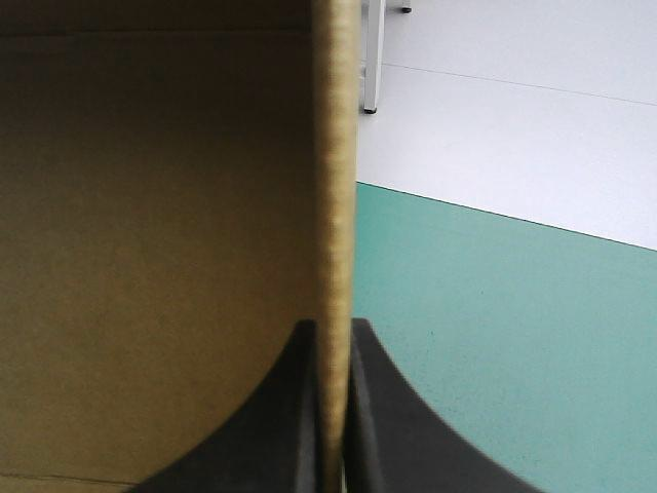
Subtracting the depth of the surface at (256, 422) from that of the surface at (649, 328) gives 50.0 cm.
Comparing the teal-green cover located at (493, 339) and the surface at (362, 195), the smaller distance from the camera belongs to the teal-green cover located at (493, 339).
Measured from the camera, the surface at (274, 126) is 17.8 cm away.
The depth at the surface at (193, 294) is 19.2 cm.
As the crow flies, the teal-green cover located at (493, 339) to the surface at (256, 422) is 54.7 cm.
The distance from the surface at (332, 387) to the surface at (193, 294) is 11.3 cm.
The distance from the camera to the surface at (332, 387) is 9.2 cm.
